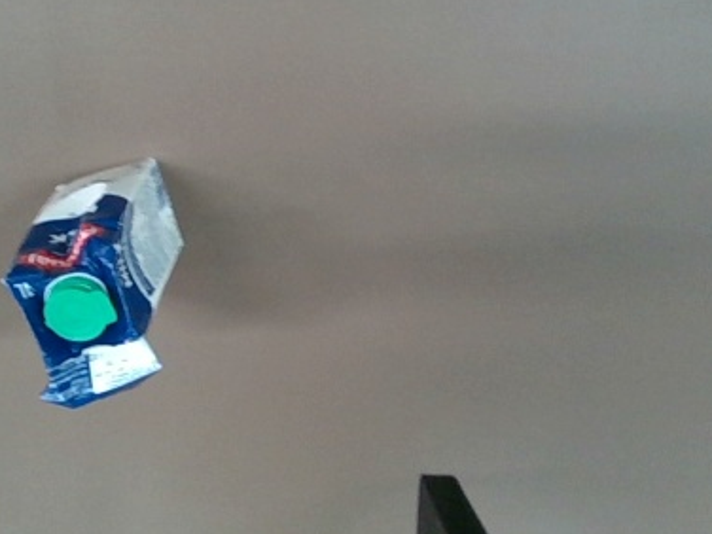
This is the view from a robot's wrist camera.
Across, is the round green cap bigger than 80mm?
A) Yes
B) No
B

Can you tell how far the round green cap is from the camera?
A) 358mm
B) 214mm
A

